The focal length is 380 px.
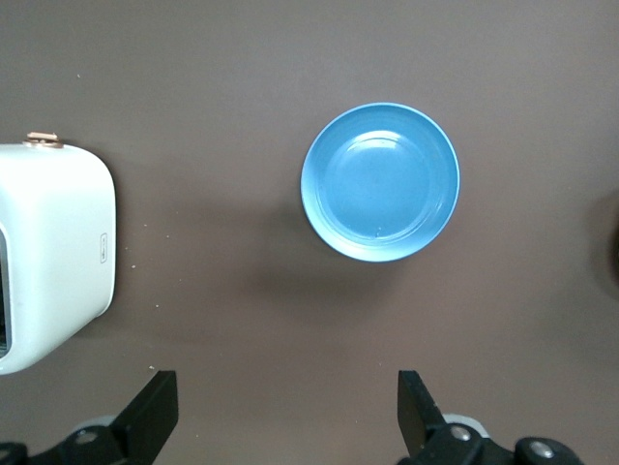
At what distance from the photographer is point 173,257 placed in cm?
51.4

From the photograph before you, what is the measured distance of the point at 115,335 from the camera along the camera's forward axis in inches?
21.33

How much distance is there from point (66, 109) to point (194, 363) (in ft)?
1.255

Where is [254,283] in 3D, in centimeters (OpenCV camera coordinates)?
(-8.1, 6.5, 52.5)

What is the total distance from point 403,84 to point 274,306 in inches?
13.40

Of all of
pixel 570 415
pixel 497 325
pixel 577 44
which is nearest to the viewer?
pixel 577 44

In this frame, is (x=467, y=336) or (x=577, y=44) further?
(x=467, y=336)

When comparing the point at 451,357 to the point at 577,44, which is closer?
the point at 577,44

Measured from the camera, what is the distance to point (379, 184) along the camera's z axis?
0.484 meters

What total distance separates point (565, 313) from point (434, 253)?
0.722ft

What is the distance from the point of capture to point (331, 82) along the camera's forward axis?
46.1cm

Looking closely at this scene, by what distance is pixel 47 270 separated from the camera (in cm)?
36.8

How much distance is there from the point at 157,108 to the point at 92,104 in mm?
81

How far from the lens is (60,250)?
38.1 centimetres

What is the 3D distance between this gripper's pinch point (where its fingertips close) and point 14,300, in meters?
0.330

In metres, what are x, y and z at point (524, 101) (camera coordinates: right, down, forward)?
(0.267, -0.171, 0.469)

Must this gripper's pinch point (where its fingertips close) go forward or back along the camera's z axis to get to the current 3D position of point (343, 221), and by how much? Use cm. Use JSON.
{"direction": "forward", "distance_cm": 33.1}

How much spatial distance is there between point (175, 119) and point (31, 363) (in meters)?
0.313

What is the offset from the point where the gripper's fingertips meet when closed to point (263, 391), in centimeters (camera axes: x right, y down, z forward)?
(-6.4, 17.3, 40.4)

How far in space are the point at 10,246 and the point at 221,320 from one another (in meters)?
0.270

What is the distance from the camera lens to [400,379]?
154 mm

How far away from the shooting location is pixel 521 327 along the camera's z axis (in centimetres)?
54.6

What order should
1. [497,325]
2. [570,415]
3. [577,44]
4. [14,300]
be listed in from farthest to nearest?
[570,415] → [497,325] → [577,44] → [14,300]

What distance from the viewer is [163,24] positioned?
0.443 m

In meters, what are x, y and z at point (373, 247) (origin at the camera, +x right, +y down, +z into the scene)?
(0.081, 0.014, 0.497)

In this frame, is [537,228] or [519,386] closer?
[537,228]

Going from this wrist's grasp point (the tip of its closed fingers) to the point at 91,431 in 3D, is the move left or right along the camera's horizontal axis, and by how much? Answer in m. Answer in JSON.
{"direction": "left", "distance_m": 0.053}
